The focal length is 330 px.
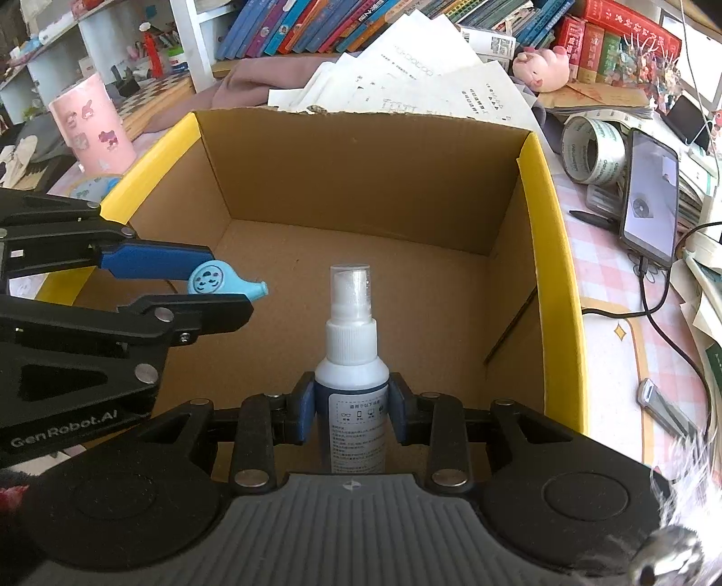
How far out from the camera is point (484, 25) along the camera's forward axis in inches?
14.70

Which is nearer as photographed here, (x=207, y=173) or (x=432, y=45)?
(x=207, y=173)

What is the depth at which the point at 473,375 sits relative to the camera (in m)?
0.208

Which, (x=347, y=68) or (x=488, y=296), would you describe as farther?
(x=347, y=68)

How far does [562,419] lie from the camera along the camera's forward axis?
87 mm

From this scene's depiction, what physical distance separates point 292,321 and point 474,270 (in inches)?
5.62

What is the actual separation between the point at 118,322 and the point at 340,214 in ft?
0.668

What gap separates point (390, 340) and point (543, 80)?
45.2 centimetres

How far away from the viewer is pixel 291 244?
0.912 ft

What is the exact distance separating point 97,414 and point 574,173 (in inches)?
18.09

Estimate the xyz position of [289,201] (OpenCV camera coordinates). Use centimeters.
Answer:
(-4.8, -8.0, 26.3)

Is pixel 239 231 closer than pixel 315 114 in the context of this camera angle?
No

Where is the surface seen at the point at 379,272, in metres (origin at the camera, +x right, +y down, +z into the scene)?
(0.024, -0.021, 0.256)

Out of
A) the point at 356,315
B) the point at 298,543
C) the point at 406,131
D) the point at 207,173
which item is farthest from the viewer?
the point at 207,173

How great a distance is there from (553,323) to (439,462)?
0.079 meters

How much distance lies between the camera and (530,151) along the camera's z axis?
158 mm

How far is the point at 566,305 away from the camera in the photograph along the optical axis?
102 mm

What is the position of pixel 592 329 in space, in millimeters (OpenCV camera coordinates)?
(196, 23, 218)

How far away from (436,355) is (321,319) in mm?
83

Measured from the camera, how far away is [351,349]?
0.409 ft

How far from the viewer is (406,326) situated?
231mm

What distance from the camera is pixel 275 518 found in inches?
1.80

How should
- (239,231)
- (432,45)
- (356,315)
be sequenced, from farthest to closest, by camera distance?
1. (432,45)
2. (239,231)
3. (356,315)
